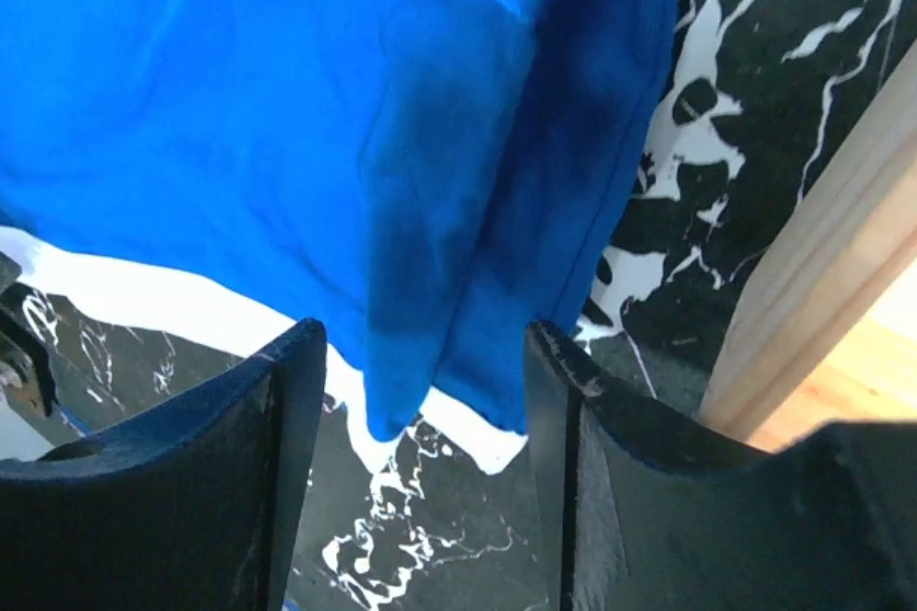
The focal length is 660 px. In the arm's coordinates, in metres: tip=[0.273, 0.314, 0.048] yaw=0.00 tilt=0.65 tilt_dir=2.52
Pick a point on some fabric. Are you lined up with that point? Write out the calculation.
Fabric: pixel (328, 79)
Spot straight below the gripper: (470, 288)
Gap right in the picture ≈ -0.044 m
Gap up in the picture ≈ 0.047 m
Picture right, in the arm's axes = (cos(yaw), sin(yaw)) = (cos(0.00), sin(0.00)) = (1.000, 0.000)
Picture up, in the arm's axes = (-sin(yaw), cos(yaw)) = (0.000, 1.000)
Move = gap right * picture right + gap up * picture up = -0.044 * (1.000, 0.000) + 0.047 * (0.000, 1.000) = (-0.044, 0.047) m
Goal = tip + move = (0.273, 0.314) + (-0.044, 0.047) = (0.229, 0.361) m
Distance to move = sqrt((-0.044)^2 + 0.047^2) = 0.064 m
Lined up (within 0.02 m)? 0.064 >= 0.02, so no
